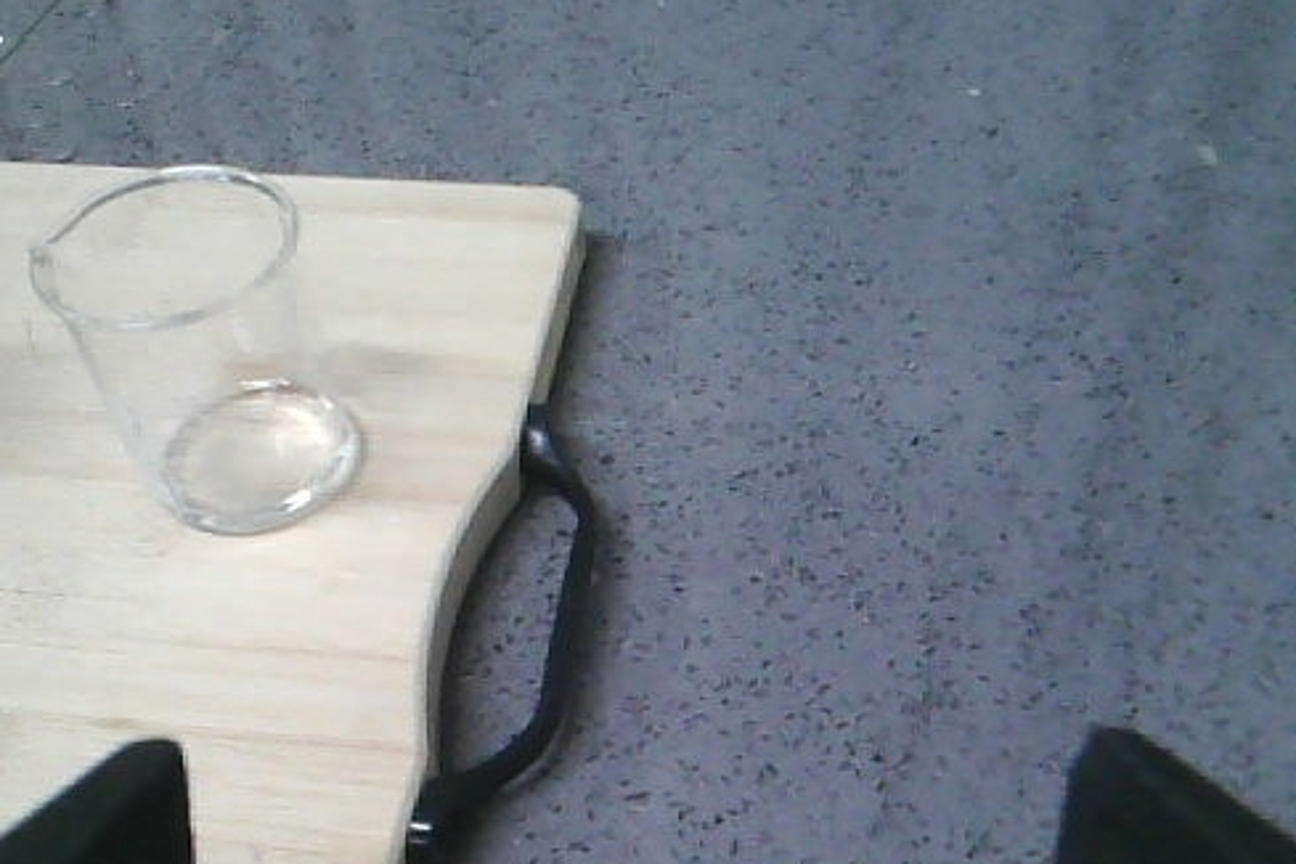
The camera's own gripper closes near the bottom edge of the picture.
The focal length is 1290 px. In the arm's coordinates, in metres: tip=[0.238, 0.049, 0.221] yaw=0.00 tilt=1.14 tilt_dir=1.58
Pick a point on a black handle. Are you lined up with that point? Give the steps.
Black handle: at (457, 793)
Spot straight below the gripper: below the picture
Offset right in the picture ≈ -0.037 m
Offset up in the picture ≈ 0.062 m
Picture right, in the arm's axes = (cos(yaw), sin(yaw)) = (cos(0.00), sin(0.00)) = (1.000, 0.000)
Picture up, in the arm's axes = (-sin(yaw), cos(yaw)) = (0.000, 1.000)
Move = offset right * picture right + offset up * picture up = -0.037 * (1.000, 0.000) + 0.062 * (0.000, 1.000) = (-0.037, 0.062) m
New position = tip + move = (0.238, 0.049) + (-0.037, 0.062) = (0.201, 0.111) m
Length of the move = sqrt((-0.037)^2 + 0.062^2) = 0.072 m
Lined up (within 0.02 m)? 0.072 >= 0.02, so no
